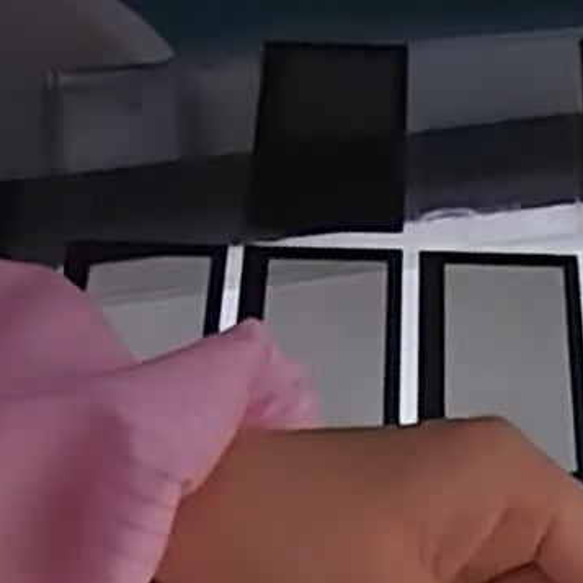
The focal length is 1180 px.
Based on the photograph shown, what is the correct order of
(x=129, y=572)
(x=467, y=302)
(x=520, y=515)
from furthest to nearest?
(x=467, y=302)
(x=520, y=515)
(x=129, y=572)

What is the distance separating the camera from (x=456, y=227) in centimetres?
39.4

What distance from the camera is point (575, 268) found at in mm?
379

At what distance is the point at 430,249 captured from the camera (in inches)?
15.30

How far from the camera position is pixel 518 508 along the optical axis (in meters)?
0.244

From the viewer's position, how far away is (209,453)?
23.7 centimetres

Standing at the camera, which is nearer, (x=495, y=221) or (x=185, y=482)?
(x=185, y=482)

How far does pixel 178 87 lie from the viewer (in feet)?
1.538

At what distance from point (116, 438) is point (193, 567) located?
3.4 cm

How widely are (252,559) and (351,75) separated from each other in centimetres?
24.0

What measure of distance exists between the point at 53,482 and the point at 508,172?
22.3cm

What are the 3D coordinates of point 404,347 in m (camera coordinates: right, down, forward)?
(0.035, 0.017, 0.369)

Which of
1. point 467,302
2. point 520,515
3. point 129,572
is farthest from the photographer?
point 467,302

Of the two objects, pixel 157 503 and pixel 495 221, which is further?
pixel 495 221

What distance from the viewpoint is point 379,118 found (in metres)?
0.418

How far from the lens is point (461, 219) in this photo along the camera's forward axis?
39.6 cm

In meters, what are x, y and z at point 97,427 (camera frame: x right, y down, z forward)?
(-0.037, 0.026, 0.228)

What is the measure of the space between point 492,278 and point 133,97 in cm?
17.0

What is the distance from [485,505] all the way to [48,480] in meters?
0.089

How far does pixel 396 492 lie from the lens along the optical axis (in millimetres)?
245

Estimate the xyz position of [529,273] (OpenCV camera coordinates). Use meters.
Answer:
(0.077, -0.006, 0.379)

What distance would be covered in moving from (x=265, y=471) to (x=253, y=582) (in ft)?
0.077
